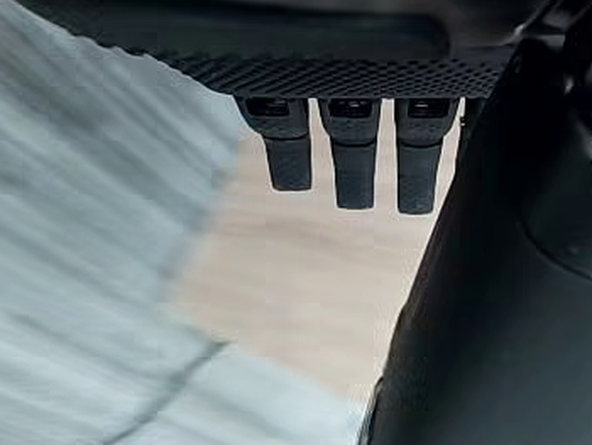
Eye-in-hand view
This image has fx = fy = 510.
- how much farther the spot at column 163, row 376 is than the spot at column 465, row 435 (cm): 67.7
- the spot at column 408, row 347 ↔ the spot at column 465, row 435 distance (cm): 1.2
- the spot at column 58, row 56 z-depth (cm): 60.1
